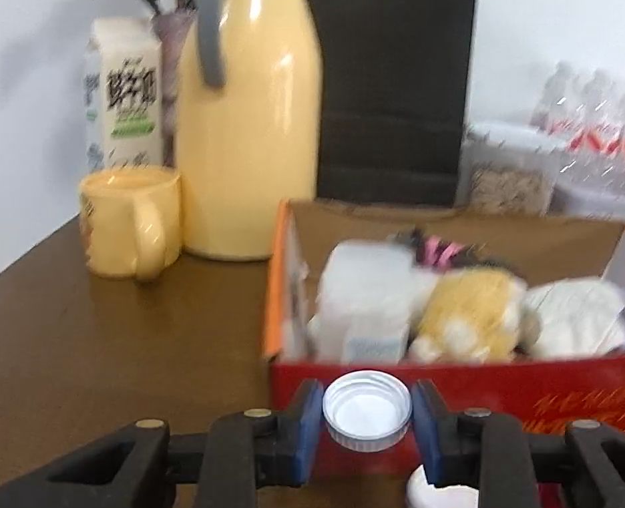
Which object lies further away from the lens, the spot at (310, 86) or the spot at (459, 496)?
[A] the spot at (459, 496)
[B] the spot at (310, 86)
B
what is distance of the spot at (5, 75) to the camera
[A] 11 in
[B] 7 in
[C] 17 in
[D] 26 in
D
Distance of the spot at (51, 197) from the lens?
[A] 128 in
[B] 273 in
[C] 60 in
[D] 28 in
D
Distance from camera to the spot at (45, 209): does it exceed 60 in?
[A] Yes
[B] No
B
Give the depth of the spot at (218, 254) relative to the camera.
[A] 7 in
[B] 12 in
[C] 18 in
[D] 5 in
C
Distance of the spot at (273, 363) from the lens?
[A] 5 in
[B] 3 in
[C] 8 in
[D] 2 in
C
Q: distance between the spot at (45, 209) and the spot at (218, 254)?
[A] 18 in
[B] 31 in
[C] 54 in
A
